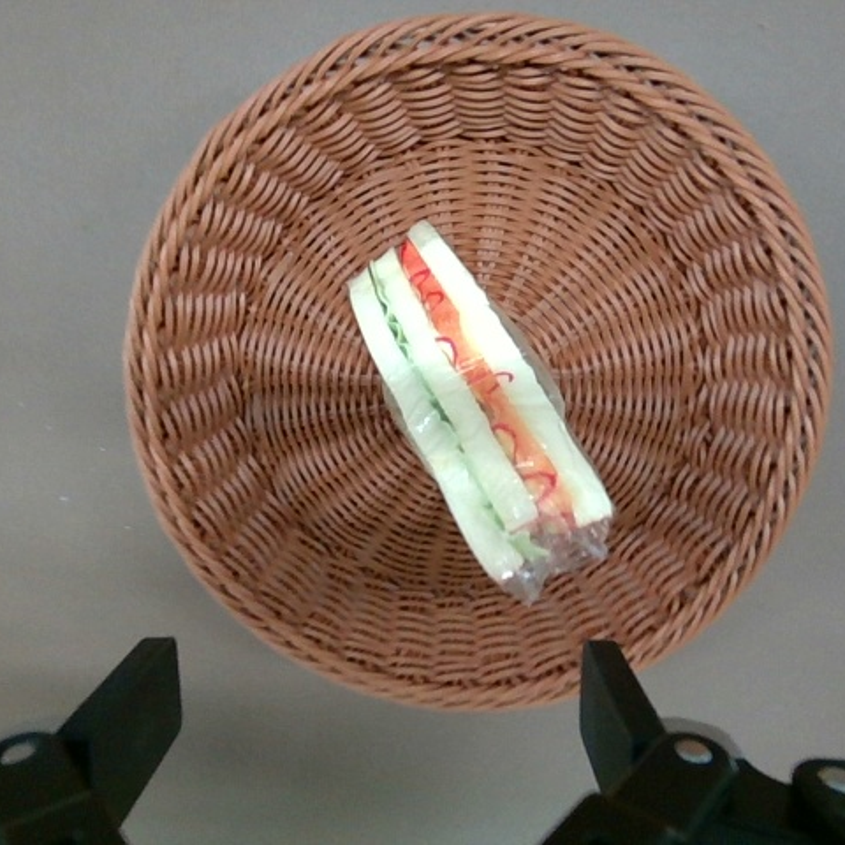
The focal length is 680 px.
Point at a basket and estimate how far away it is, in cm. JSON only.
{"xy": [257, 354], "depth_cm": 32.4}
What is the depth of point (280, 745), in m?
0.388
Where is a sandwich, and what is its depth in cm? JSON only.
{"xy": [476, 405], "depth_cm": 24.0}
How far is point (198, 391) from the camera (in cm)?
30.8
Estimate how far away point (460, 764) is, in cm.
38.8
